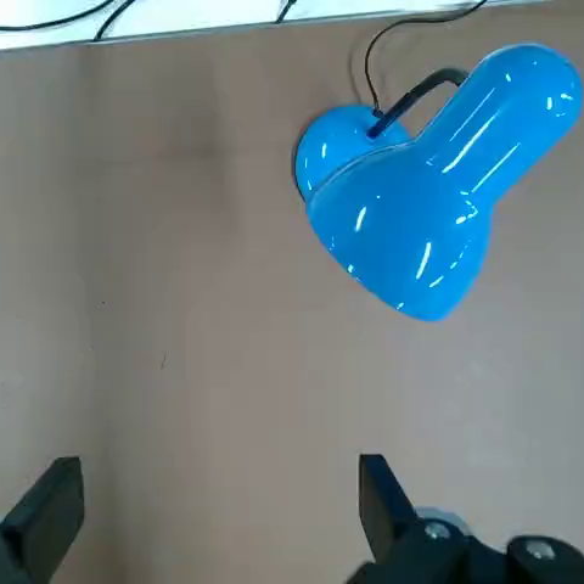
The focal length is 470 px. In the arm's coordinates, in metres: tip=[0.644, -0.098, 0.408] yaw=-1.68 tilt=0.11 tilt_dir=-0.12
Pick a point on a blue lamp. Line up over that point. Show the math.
Blue lamp: pixel (432, 206)
Going straight down, the gripper lands at: (244, 337)
Error right in the picture ~ 0.097 m
Error up in the picture ~ 0.096 m
Picture right, in the arm's axes = (cos(yaw), sin(yaw)) = (cos(-1.68), sin(-1.68)) = (-0.109, -0.994)
Picture up, in the arm's axes = (-sin(yaw), cos(yaw)) = (0.994, -0.109)
Move = error right * picture right + error up * picture up = 0.097 * (-0.109, -0.994) + 0.096 * (0.994, -0.109) = (0.085, -0.107) m
Target = tip + move = (0.644, -0.098) + (0.085, -0.107) = (0.729, -0.205) m
Distance to move = sqrt(0.085**2 + (-0.107)**2) = 0.137 m
Lined up before moving (within 0.02 m)? 0.137 >= 0.02, so no
